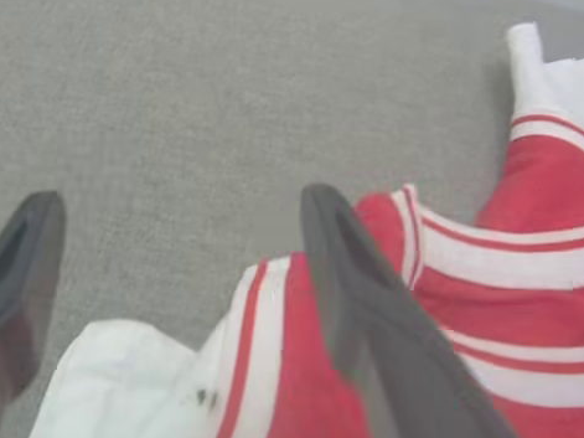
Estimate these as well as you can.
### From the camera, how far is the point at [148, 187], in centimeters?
25.0 centimeters

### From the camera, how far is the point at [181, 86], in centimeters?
29.5 centimeters

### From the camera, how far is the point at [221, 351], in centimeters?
18.4 centimeters

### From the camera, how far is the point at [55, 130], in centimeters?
26.0 centimeters

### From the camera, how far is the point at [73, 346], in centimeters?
19.9 centimeters

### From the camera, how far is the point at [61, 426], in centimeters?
18.5 centimeters

